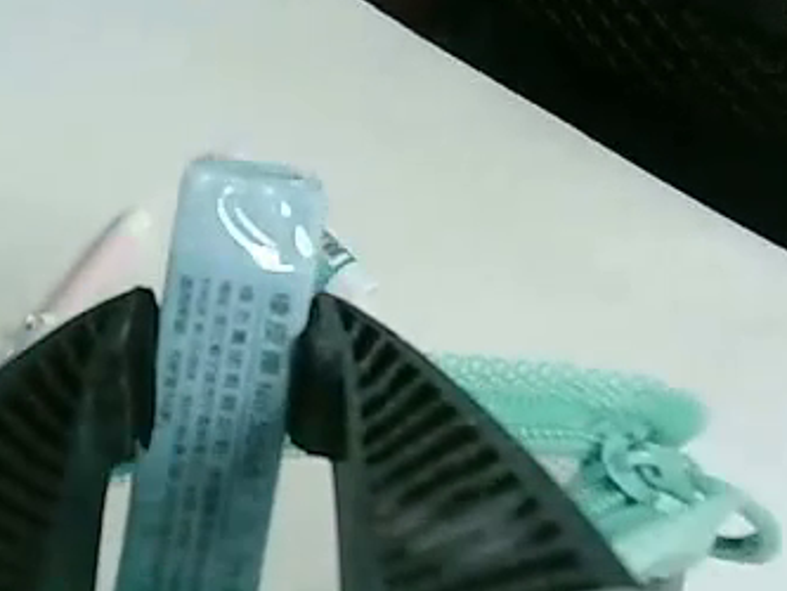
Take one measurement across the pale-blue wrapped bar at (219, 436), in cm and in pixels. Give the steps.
Actual size ≈ 1.6 cm
Edge pixels: (154, 425), (282, 448)
Apparent size = √((282 − 154)² + (448 − 425)²) = 130 px
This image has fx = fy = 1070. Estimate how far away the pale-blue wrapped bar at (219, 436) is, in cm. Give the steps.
Distance = focal length × actual size ÷ apparent size = 1070 × 1.6 ÷ 130 = 13.2 cm
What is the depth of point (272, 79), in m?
0.426
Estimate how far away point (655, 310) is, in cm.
37.5
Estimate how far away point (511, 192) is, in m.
0.402
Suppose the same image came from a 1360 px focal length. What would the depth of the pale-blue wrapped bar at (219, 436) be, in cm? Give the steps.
Distance = focal length × actual size ÷ apparent size = 1360 × 1.6 ÷ 130 = 16.7 cm
